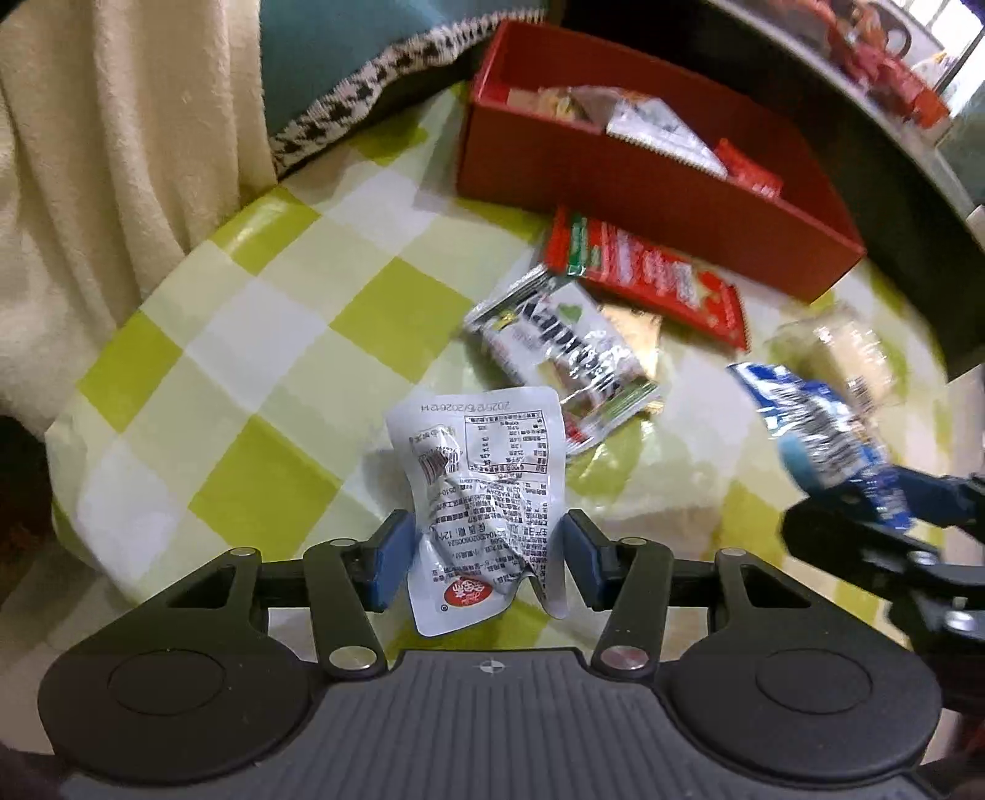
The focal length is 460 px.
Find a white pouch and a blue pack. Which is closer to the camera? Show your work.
White pouch: pixel (480, 460), depth ~ 15.5 cm
Blue pack: pixel (825, 445), depth ~ 10.6 cm
Comparison: 10.6 < 15.5
Closer: blue pack
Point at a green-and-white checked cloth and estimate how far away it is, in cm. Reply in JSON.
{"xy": [227, 420], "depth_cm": 19.5}
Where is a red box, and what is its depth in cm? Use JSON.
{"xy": [795, 242], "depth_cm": 24.6}
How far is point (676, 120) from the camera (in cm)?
24.1
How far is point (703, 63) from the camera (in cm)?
31.3
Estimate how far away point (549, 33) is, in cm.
28.7
